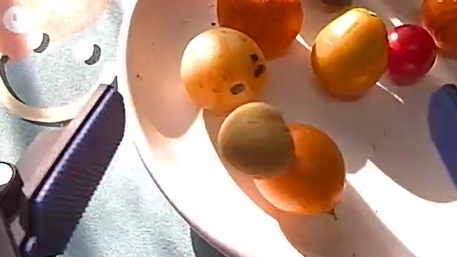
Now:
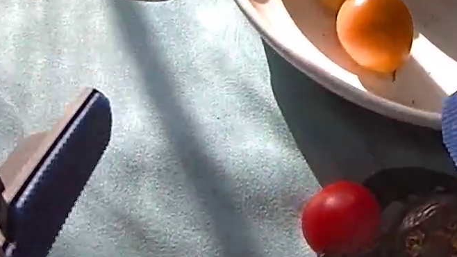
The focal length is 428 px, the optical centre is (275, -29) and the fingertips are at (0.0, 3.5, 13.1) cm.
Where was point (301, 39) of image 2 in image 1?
[225, 182]
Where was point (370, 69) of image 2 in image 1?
[303, 215]
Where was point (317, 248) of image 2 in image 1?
out of view
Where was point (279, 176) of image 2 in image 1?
out of view
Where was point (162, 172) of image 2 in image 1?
out of view
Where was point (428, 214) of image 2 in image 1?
out of view
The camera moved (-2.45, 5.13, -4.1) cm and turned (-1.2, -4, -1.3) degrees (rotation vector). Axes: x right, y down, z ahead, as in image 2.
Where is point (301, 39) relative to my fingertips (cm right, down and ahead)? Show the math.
Match in image 1: (225, 182)
Lens distortion: too large to triangulate
Depth by eye ≈ 20.5 cm
Right of the camera = (x - centre x) × depth / focal length = (301 - 275) × 20.5 / 428 = 1.2 cm
Down from the camera = (y - centre y) × depth / focal length = (39 - (-29)) × 20.5 / 428 = 3.3 cm
From the fingertips = (right, down, depth) - fingertips = (1.2, 3.3, 20.5) - (0.0, 3.5, 13.1) = (1.2, -0.2, 7.4) cm
Between the fingers? no
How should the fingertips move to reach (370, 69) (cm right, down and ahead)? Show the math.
Match in image 1: (303, 215)
Lens distortion: too large to triangulate
Depth by eye ≈ 19.6 cm
Right of the camera ≈ 4.5 cm
Down from the camera ≈ 4.7 cm
From the fingertips = (right, down, depth) - fingertips = (4.5, 4.7, 19.6) - (0.0, 3.5, 13.1) = (4.5, 1.2, 6.5) cm
Between the fingers? no
